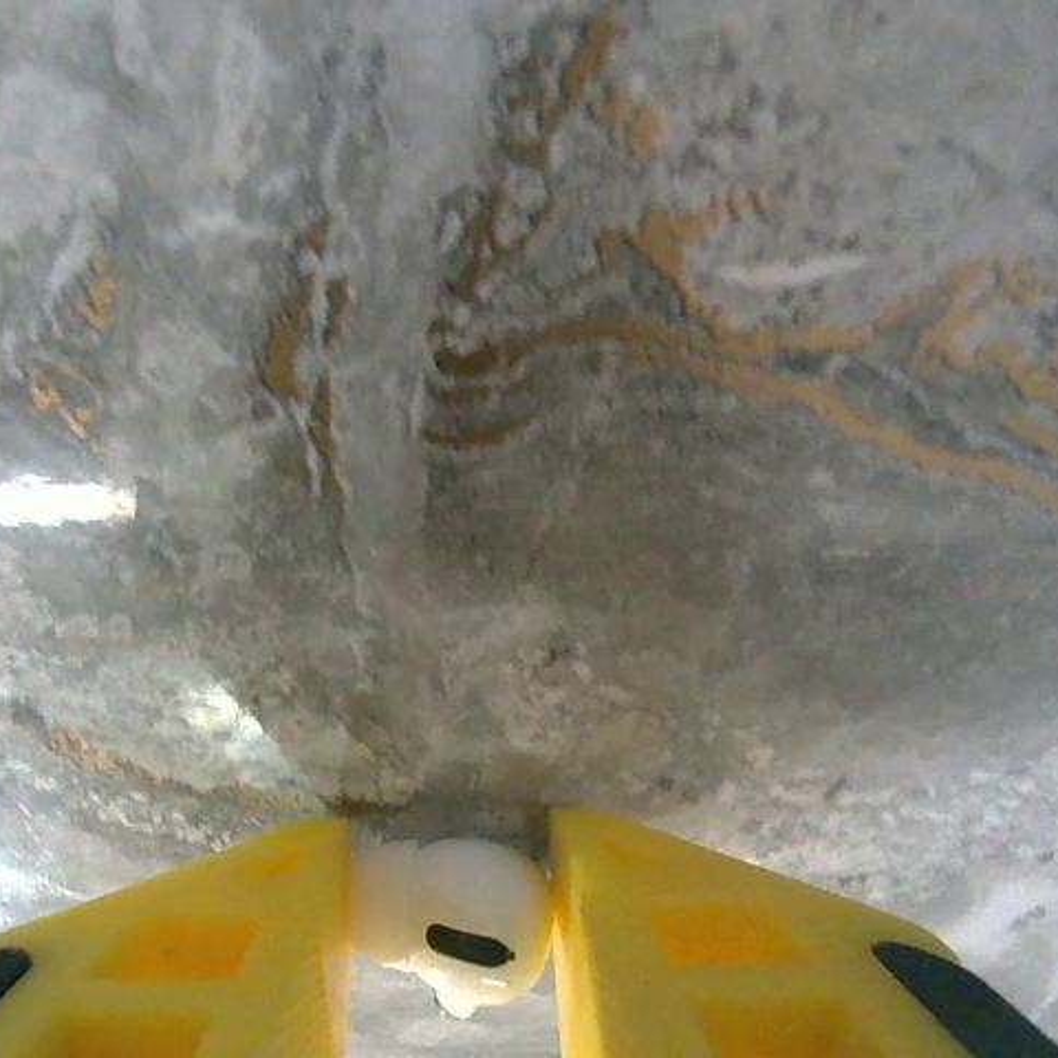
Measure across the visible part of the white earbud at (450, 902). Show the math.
True span ≈ 1.8 cm
Edge pixels: (450, 838), (450, 1015)
Span in the image = 1015 - 838 = 177 px
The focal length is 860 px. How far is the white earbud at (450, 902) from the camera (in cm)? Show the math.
Distance from the camera = focal length × true span / span in the image = 860 × 1.8 / 177 = 8.7 cm
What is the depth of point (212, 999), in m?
0.058
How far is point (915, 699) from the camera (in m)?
0.084
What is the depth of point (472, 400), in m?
0.064
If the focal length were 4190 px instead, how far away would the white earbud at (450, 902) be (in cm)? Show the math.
Distance from the camera = focal length × true span / span in the image = 4190 × 1.8 / 177 = 42.6 cm
